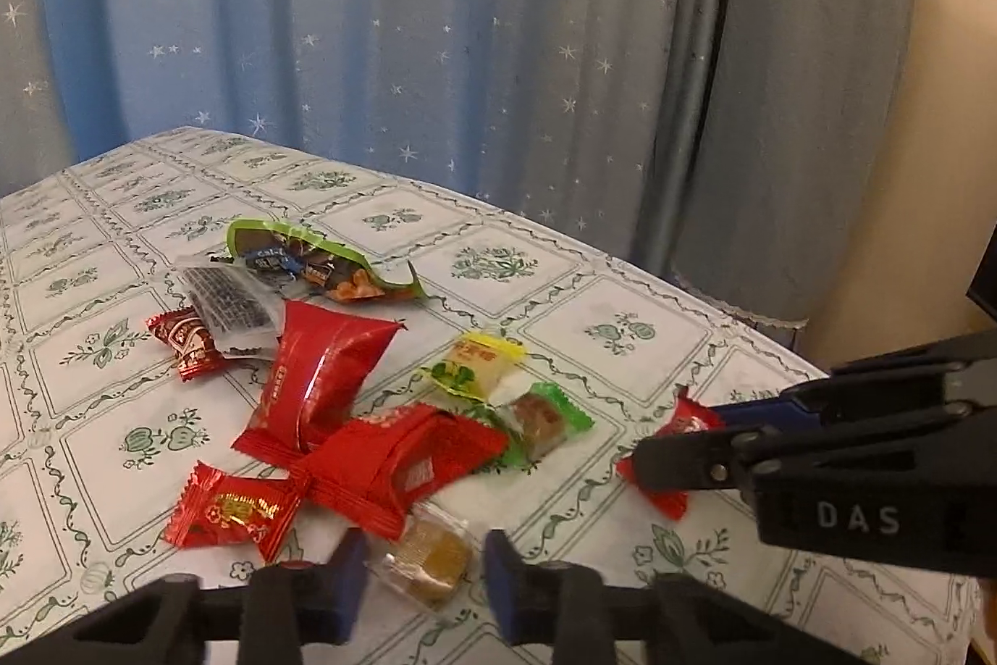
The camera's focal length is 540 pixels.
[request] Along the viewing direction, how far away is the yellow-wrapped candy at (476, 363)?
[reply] 22.4 centimetres
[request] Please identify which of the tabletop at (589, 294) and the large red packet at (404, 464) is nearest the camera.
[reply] The large red packet
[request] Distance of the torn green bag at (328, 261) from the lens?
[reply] 26.3 centimetres
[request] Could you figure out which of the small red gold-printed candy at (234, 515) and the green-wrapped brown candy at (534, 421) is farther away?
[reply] The green-wrapped brown candy
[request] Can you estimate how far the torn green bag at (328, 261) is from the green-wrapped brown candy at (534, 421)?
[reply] 13.6 centimetres
